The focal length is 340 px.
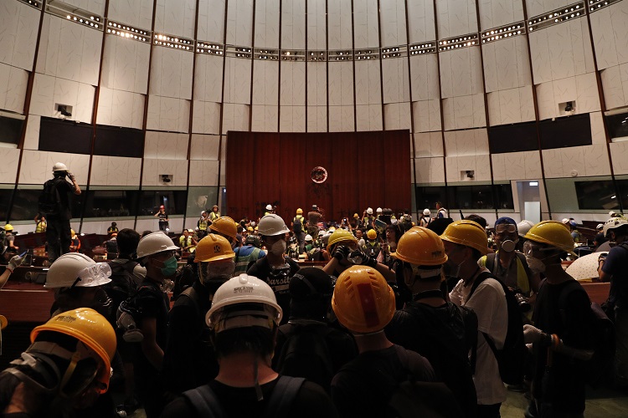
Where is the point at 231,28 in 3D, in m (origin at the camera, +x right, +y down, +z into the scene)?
(-3.90, -8.53, 15.95)

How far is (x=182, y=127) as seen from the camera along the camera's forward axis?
15.3m

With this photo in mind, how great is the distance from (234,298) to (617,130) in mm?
16354

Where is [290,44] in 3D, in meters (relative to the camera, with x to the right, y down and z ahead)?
(-1.17, -8.07, 16.56)

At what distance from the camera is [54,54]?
12.4 m

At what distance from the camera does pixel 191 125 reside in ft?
50.8

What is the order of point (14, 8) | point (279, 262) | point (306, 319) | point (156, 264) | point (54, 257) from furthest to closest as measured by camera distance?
1. point (14, 8)
2. point (54, 257)
3. point (279, 262)
4. point (156, 264)
5. point (306, 319)

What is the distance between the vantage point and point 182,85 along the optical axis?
1529cm

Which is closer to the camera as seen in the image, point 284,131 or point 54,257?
point 54,257

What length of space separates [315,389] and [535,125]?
654 inches

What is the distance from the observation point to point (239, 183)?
15930 millimetres

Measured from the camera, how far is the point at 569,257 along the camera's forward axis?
25.8 ft

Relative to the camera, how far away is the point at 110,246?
6.29 meters

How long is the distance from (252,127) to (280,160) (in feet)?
7.03

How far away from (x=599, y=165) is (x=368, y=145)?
902 centimetres

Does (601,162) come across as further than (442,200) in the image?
No

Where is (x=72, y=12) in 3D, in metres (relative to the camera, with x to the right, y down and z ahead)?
(-9.11, -7.41, 12.73)

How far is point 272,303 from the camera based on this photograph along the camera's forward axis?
1161 millimetres

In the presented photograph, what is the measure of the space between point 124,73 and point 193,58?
305cm

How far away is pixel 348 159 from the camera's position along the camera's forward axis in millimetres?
16594

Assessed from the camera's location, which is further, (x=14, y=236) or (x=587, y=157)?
(x=587, y=157)

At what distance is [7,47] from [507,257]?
51.1ft

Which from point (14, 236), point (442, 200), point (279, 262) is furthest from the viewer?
point (442, 200)
